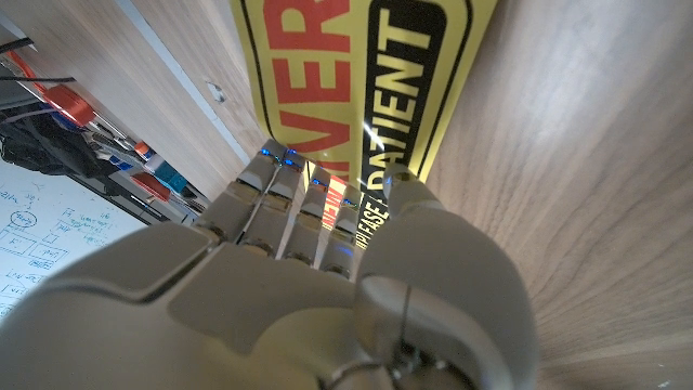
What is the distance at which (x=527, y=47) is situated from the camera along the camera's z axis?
0.075 m

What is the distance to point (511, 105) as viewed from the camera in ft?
0.296

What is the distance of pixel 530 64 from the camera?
3.09 inches
